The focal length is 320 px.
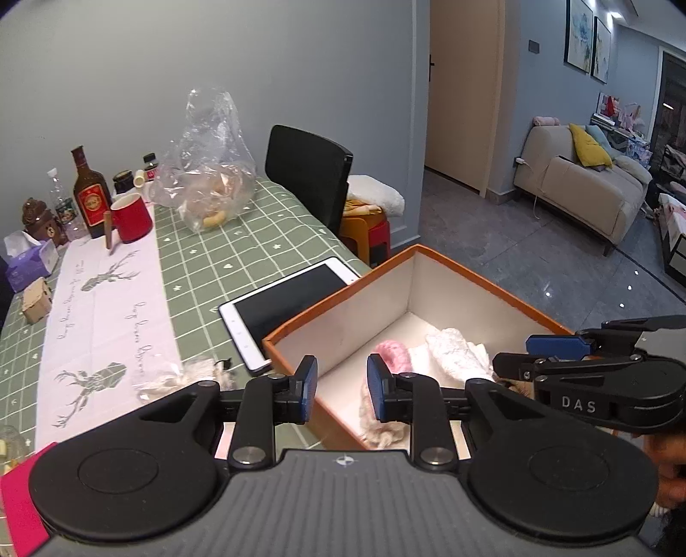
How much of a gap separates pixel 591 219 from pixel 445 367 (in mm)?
2250

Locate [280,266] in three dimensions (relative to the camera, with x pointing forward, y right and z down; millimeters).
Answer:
(539, -109, -34)

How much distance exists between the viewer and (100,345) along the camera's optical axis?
1.341 ft

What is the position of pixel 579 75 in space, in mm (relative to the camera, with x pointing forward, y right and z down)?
(1925, 2264, -2034)

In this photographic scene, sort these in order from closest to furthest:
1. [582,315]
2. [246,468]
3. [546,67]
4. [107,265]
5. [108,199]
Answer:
[246,468]
[107,265]
[108,199]
[582,315]
[546,67]

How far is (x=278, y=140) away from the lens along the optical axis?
2.712 ft

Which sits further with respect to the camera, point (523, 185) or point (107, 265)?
point (523, 185)

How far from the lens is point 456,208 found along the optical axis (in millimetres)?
2183

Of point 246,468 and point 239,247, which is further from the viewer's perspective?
point 239,247

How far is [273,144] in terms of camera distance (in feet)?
2.79

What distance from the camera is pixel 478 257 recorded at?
174.9cm

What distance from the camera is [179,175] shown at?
1.888 feet

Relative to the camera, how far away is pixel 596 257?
1735mm

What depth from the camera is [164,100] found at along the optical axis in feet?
2.35

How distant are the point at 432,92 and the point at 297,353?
8.828 feet

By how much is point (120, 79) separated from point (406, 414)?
1.04 m

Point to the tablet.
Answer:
[287, 309]

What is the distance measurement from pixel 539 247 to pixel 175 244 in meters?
2.04
